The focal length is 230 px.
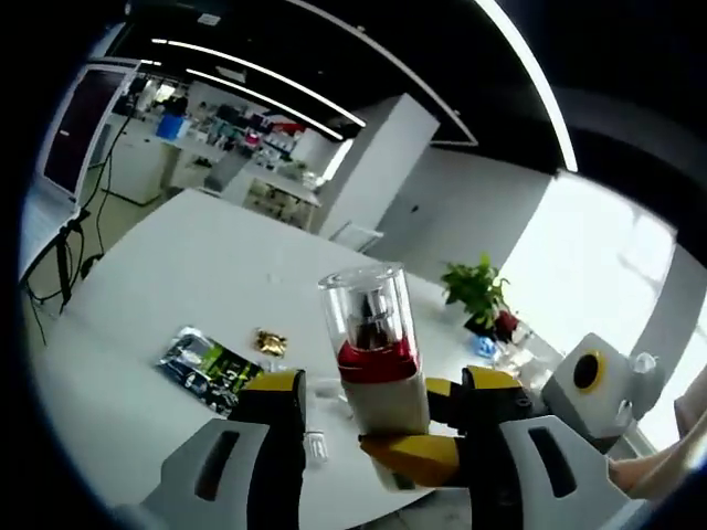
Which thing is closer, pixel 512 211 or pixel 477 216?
pixel 512 211

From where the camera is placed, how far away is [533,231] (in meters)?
2.141

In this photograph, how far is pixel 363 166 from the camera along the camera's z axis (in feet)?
8.613

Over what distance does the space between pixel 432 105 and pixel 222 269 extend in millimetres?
3335

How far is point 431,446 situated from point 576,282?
2.488m

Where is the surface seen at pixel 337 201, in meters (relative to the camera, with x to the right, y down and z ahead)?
(-0.477, -0.849, 2.733)

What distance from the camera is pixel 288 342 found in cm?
42.4

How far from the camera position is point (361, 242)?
1549 millimetres

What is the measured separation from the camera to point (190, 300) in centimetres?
33.9

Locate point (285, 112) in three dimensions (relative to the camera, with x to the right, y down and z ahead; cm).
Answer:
(-224.1, -391.3, 444.2)

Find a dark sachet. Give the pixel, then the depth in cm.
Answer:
(209, 364), 26.3 cm

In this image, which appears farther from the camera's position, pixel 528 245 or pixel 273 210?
pixel 273 210

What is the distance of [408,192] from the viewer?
141.34 inches

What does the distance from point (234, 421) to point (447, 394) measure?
12.5cm

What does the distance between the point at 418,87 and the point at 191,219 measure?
10.482ft

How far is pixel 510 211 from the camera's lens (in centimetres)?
235.7

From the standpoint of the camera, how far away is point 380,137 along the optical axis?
2497 mm
